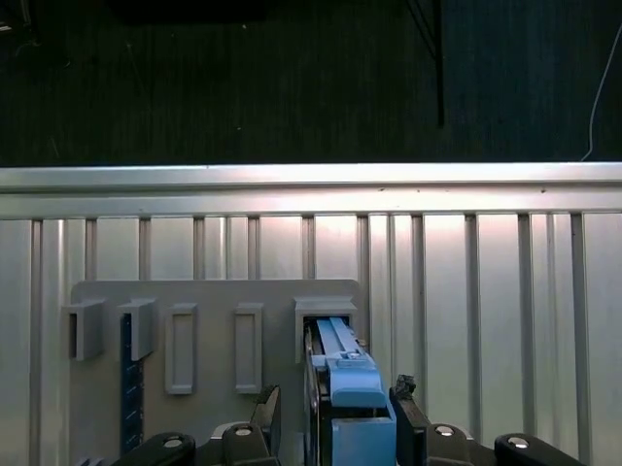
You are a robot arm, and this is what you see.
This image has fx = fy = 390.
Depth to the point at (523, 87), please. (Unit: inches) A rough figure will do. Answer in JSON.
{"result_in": 44}
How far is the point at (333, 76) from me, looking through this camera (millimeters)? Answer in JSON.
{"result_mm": 1104}
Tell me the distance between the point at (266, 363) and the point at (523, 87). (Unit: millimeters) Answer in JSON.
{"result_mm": 1199}
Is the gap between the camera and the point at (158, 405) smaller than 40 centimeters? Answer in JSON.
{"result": true}
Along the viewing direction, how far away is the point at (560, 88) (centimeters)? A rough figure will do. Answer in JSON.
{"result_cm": 112}
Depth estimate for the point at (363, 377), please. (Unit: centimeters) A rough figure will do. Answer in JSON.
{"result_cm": 13}
